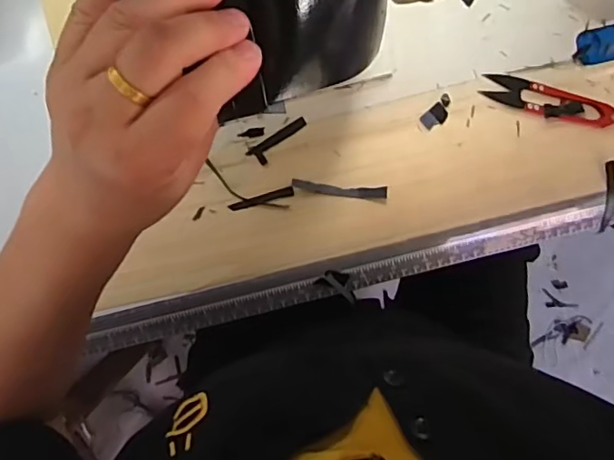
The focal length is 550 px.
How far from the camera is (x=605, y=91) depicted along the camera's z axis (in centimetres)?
42.9

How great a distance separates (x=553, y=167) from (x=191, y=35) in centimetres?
32.2

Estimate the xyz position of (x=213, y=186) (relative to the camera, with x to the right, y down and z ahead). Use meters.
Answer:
(-0.072, -0.033, 0.423)

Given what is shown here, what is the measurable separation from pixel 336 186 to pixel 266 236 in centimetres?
6.7

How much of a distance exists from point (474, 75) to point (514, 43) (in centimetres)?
3.9

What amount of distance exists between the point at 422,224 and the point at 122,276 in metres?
0.234

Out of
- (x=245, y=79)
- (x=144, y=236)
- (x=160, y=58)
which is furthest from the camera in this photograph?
(x=144, y=236)

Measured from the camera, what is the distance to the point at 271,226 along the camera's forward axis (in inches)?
16.69

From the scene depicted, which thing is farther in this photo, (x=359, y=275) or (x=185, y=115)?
(x=359, y=275)

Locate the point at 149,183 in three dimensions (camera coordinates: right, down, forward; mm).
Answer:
(-64, -19, 222)

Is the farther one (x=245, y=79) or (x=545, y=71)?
(x=545, y=71)

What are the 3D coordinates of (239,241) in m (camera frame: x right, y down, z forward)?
(-0.052, 0.009, 0.425)

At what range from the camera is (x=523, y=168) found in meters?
0.428

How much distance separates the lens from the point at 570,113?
0.424 m

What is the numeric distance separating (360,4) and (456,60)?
0.185 m

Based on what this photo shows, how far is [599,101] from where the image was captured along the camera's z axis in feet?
1.381

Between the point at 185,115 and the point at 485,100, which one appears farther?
the point at 485,100

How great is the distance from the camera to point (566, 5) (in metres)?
0.419

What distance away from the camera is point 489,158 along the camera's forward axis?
0.427 meters

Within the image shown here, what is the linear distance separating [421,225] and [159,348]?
88.3cm

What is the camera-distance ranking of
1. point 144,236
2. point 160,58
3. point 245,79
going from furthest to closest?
point 144,236, point 245,79, point 160,58

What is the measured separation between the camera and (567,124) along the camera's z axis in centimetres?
42.3

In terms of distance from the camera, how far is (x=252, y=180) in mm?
422
